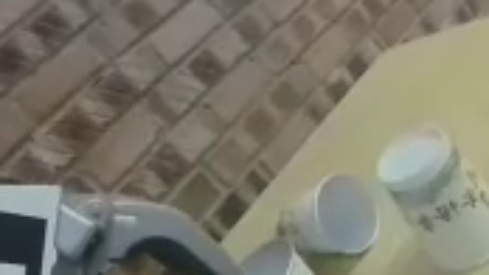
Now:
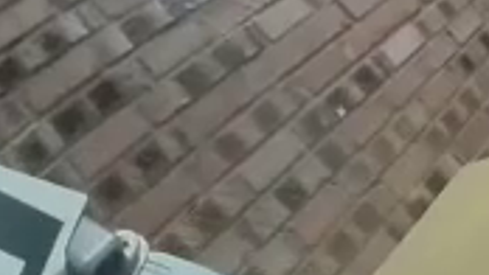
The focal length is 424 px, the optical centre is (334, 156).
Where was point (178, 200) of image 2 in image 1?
[82, 72]
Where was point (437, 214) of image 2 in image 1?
[357, 97]
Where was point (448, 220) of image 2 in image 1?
[368, 102]
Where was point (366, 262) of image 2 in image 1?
[286, 142]
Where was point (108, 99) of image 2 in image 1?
out of view
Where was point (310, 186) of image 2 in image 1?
[226, 60]
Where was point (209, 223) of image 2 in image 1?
[118, 97]
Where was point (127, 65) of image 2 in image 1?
out of view
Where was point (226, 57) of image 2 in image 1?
out of view
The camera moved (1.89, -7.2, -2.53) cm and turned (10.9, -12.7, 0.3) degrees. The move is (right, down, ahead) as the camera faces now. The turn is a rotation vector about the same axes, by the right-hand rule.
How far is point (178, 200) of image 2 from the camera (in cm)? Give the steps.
Match in image 1: (82, 72)
Lens distortion: too large to triangulate
Depth ≈ 60.7 cm
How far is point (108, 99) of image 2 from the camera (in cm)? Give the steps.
Match in image 1: out of view, so can't triangulate
Depth ≈ 59.2 cm
